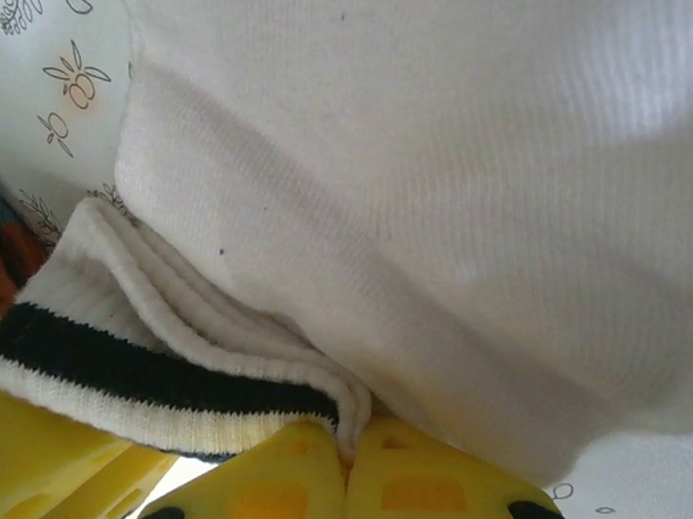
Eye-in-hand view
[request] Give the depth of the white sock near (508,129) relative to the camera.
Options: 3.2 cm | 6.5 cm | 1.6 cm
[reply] 6.5 cm
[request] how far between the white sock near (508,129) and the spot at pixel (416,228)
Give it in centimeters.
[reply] 2.0 cm.
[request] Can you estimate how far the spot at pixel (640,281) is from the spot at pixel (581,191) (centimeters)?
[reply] 1.4 cm.
